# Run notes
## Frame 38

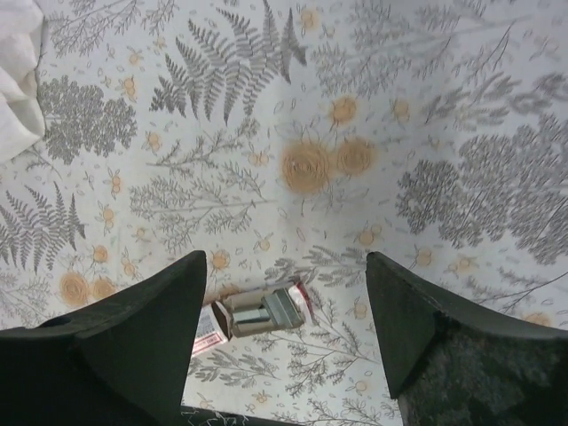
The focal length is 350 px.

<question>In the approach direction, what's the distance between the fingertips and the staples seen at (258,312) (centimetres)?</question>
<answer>5</answer>
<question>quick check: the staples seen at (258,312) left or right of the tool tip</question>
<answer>left</answer>
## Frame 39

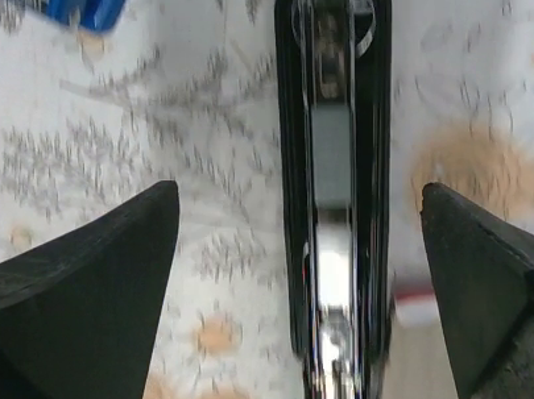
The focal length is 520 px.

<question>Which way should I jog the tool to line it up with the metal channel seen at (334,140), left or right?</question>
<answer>right</answer>
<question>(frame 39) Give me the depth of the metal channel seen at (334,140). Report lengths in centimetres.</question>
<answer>16</answer>
